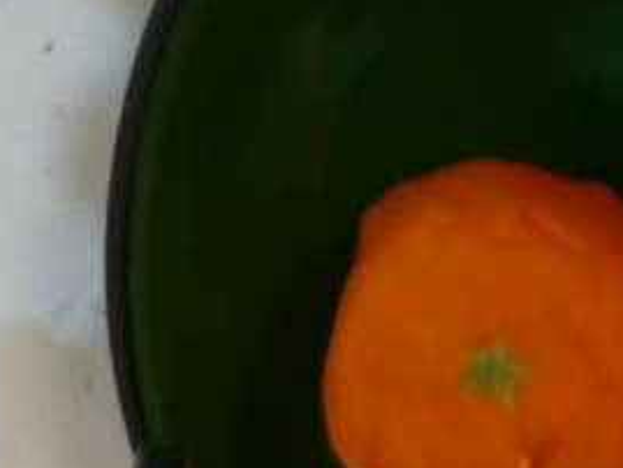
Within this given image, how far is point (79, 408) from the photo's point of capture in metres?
0.279

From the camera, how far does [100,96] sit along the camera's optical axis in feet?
0.887

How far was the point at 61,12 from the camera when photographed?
0.270 m

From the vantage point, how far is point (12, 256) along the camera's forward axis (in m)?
0.277

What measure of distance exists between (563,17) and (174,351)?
0.299 ft

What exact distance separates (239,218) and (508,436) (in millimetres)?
69

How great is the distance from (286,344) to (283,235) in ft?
0.067

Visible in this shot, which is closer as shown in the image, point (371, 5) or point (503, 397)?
point (503, 397)

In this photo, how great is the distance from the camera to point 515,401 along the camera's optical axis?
0.212 meters

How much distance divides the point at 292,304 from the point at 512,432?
0.200 ft

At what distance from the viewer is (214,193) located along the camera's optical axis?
25.3 centimetres

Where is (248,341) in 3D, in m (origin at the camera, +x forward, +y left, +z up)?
(0.258, 0.012, -0.020)

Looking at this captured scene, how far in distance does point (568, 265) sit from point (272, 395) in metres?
0.070

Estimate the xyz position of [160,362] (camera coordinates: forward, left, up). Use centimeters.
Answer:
(25.0, 2.7, -2.3)

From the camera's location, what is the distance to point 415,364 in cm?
21.6

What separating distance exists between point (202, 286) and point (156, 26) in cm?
4.8

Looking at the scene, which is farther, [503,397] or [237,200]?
[237,200]

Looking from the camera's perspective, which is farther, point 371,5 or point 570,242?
point 371,5

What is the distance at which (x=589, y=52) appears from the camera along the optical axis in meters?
0.251

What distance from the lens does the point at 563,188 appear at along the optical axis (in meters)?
0.226

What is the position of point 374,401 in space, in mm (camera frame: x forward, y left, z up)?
(218, -10, -26)
